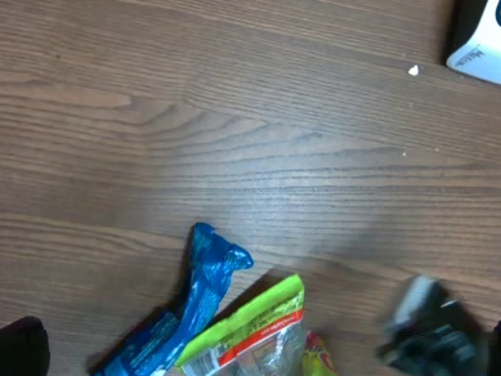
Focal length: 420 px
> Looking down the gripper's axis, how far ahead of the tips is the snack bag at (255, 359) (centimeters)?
17.9 cm
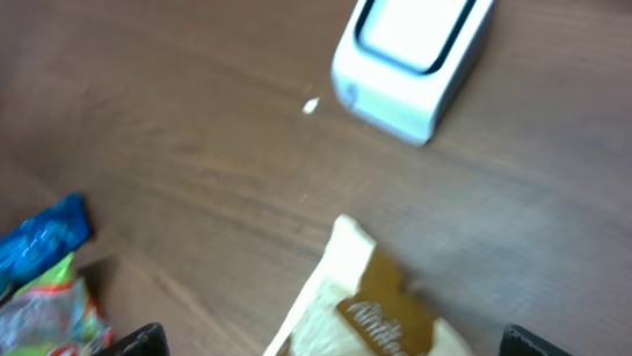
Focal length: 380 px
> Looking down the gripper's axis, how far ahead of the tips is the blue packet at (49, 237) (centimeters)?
24.4 cm
